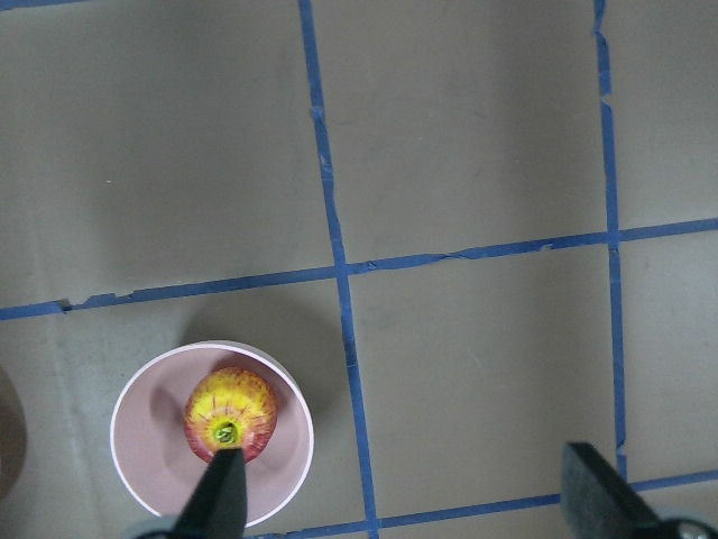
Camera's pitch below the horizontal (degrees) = 80°
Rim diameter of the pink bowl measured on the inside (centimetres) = 14 cm
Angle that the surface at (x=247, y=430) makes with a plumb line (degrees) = 77°
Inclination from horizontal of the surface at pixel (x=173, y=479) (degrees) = 74°
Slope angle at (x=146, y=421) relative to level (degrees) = 60°
